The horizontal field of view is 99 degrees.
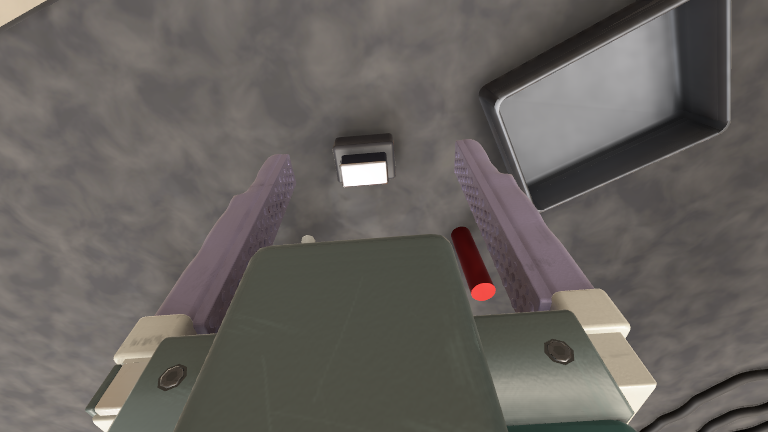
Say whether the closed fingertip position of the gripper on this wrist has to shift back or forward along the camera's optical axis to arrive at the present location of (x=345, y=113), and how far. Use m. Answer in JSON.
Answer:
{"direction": "forward", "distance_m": 0.165}

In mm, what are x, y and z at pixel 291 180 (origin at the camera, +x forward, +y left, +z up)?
(161, 45, 17)

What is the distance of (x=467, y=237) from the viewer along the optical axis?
38.7cm

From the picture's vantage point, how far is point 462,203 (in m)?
0.390

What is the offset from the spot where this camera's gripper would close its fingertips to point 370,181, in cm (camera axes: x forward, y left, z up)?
(14.1, 0.7, 0.5)

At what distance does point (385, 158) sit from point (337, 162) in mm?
51

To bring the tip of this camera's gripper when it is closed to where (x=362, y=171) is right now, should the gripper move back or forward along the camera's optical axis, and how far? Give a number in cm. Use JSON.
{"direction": "forward", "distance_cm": 13.6}

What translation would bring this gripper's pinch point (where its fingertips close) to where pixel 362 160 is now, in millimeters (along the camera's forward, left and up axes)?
(136, 14, 24)

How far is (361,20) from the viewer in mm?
290

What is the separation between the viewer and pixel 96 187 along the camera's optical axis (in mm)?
366

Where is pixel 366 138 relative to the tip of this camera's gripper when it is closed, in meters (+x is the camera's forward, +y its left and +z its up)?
(0.164, 0.012, 0.050)

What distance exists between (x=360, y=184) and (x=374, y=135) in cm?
6.0

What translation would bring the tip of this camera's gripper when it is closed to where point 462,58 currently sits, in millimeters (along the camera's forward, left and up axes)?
(142, -78, 120)

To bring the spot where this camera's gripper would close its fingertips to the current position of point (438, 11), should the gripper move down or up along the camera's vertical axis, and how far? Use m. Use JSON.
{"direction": "up", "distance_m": 0.151}

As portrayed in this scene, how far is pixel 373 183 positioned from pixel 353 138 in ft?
0.189

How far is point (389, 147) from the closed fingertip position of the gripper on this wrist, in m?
0.157

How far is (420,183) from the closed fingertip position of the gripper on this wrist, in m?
0.214

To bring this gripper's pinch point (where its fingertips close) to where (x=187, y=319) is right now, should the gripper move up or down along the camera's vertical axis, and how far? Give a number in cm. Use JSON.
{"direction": "down", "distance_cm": 5.2}

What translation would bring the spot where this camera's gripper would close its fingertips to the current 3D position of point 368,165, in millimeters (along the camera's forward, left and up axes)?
(133, 9, 19)

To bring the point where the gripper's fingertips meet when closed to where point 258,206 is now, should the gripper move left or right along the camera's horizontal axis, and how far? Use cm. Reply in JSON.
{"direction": "left", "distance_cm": 4.1}
